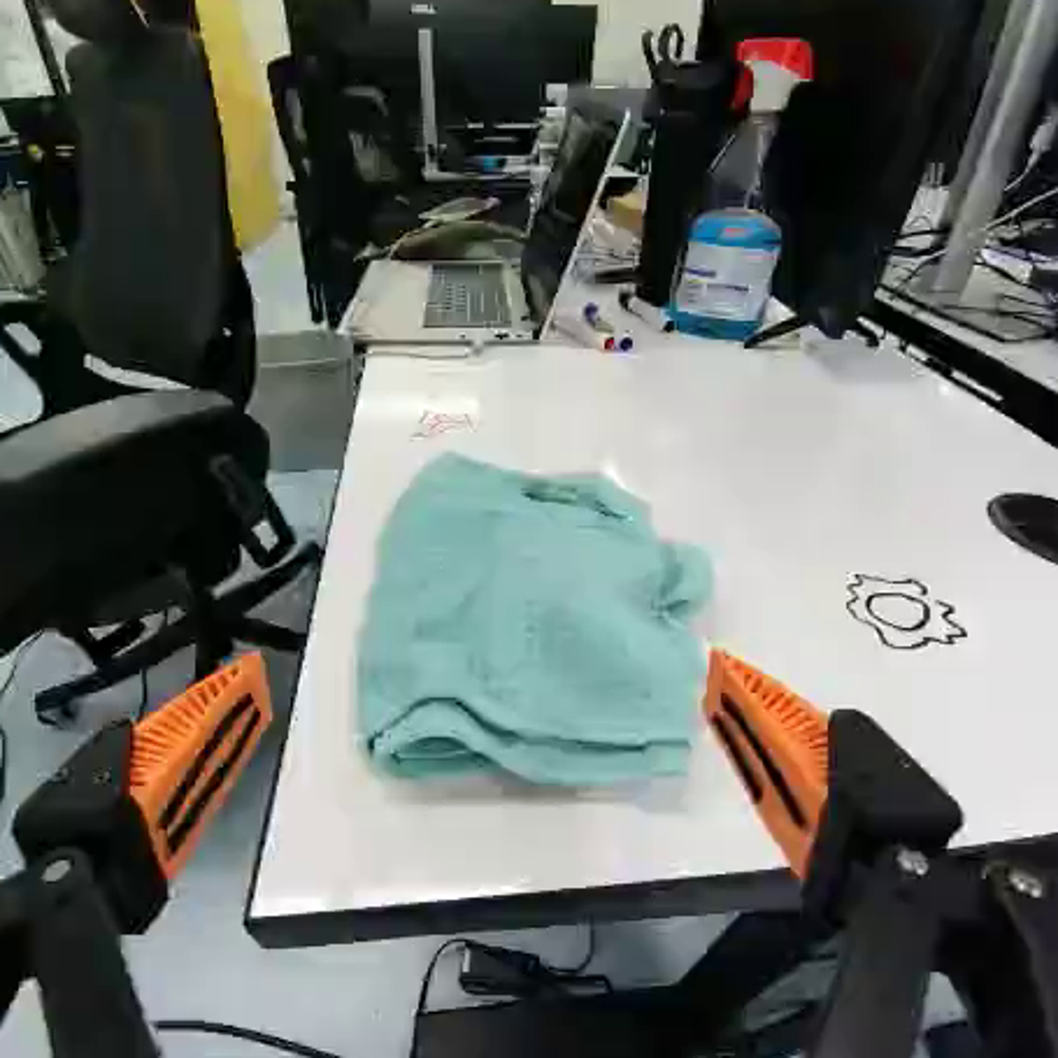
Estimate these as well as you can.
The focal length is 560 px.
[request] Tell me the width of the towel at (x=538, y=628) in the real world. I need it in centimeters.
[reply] 16.9 centimeters.
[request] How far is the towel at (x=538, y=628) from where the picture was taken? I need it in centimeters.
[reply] 26.9 centimeters.
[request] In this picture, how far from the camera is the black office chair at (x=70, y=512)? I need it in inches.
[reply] 28.4 inches.
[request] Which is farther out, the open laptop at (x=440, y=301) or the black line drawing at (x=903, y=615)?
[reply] The open laptop.
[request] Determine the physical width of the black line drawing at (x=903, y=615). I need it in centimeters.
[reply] 6.3 centimeters.
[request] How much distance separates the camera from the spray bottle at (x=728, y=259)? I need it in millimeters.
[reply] 596 millimeters.
